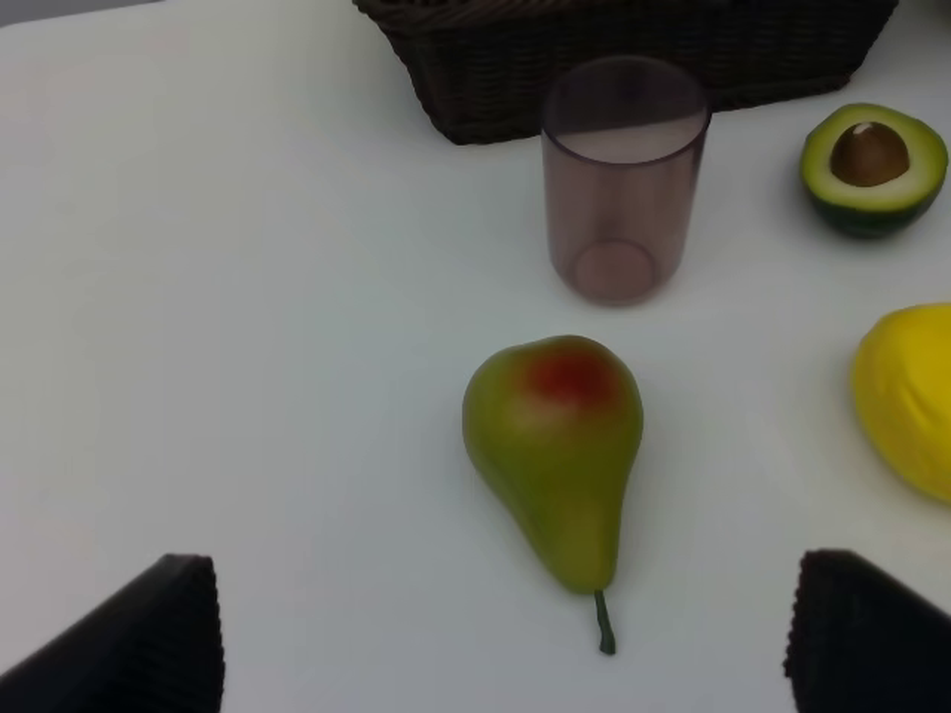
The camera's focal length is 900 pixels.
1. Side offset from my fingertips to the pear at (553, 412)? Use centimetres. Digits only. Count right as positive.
2.4
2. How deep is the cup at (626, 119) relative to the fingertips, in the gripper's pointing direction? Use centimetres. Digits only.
29.9
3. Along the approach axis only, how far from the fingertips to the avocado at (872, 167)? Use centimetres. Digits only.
31.5
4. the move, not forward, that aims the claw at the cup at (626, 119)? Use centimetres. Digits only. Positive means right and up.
6.0, 1.9
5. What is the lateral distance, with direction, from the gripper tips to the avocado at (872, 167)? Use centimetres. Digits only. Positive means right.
17.6
